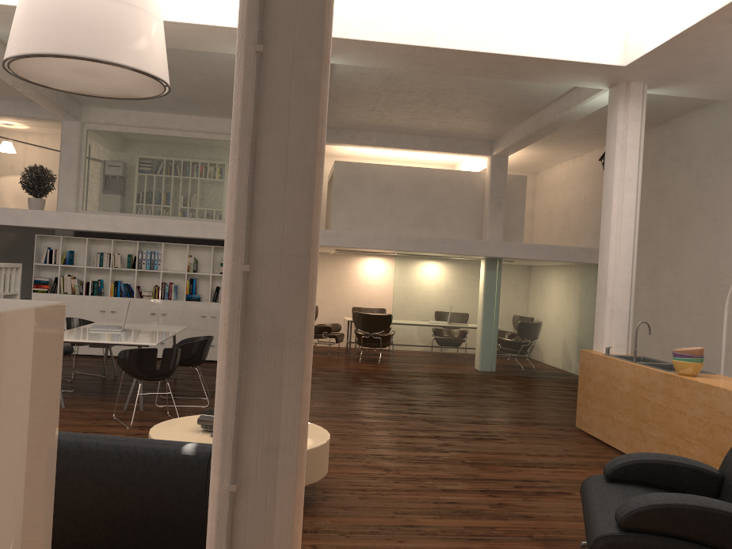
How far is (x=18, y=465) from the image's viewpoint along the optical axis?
2.01 m

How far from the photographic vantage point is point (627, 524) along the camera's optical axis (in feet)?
14.0

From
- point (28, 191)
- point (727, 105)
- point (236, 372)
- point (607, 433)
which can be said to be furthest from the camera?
point (28, 191)

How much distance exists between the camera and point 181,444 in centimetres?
366

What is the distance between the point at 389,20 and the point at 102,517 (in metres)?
6.97

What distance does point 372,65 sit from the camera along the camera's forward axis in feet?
32.2

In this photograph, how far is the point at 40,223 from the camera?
1428 cm

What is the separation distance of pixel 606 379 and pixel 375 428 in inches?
125

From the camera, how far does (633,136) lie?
32.3 feet

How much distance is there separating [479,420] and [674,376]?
11.1 feet

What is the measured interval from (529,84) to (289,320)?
9.47 m

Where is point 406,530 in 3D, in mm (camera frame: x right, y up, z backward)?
(334, -2094, -5742)

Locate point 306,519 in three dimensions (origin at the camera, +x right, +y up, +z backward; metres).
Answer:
(-0.50, -2.04, -5.86)

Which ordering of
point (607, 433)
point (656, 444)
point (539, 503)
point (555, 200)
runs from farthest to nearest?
1. point (555, 200)
2. point (607, 433)
3. point (656, 444)
4. point (539, 503)

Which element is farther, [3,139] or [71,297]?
[3,139]

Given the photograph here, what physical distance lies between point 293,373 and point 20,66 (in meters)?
4.46

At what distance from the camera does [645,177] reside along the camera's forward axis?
1405 cm

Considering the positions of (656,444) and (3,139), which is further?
(3,139)

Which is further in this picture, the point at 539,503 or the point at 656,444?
the point at 656,444

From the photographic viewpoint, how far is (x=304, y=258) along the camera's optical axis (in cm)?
308

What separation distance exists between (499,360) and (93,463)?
12.9m

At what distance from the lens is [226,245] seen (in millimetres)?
3073

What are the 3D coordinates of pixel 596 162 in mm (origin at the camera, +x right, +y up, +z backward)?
(5377, 2628, -16395)
